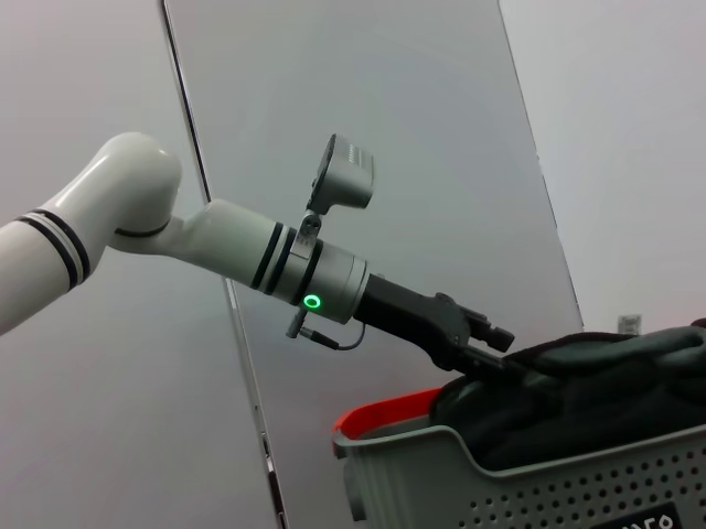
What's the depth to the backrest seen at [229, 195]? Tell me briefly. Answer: I don't see any backrest in this image.
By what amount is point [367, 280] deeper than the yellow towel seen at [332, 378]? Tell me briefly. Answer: I can't spot any yellow towel.
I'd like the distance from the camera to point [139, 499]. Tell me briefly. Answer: Looks like 685 millimetres.
